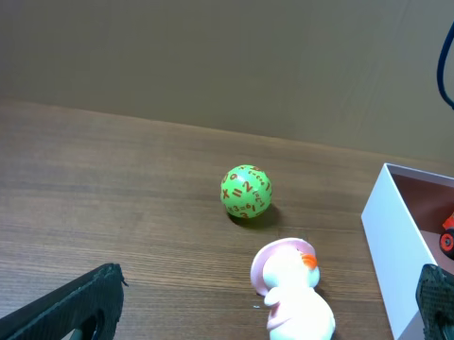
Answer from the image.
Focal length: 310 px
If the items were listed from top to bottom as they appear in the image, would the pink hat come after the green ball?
Yes.
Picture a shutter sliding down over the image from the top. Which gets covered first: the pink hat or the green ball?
The green ball.
